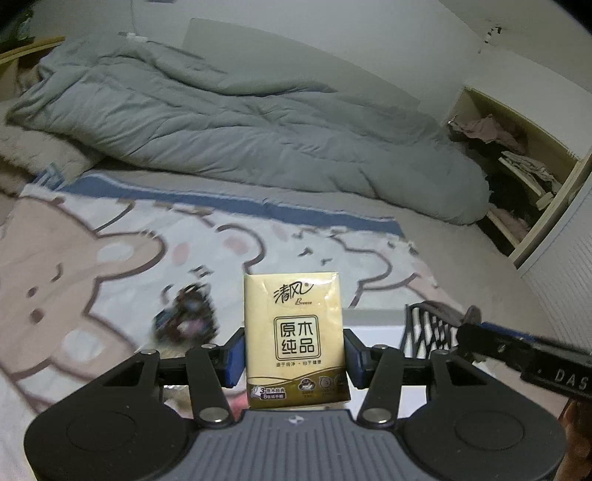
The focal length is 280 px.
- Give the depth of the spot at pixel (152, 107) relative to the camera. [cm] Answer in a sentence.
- Measured from the camera, the spot at pixel (152, 107) is 54.3 centimetres away.
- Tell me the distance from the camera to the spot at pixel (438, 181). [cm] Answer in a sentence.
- The depth at the spot at pixel (438, 181) is 97.7 centimetres.
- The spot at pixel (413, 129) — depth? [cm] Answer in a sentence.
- The distance between the camera and the spot at pixel (413, 129) comes out to 103.6 centimetres.
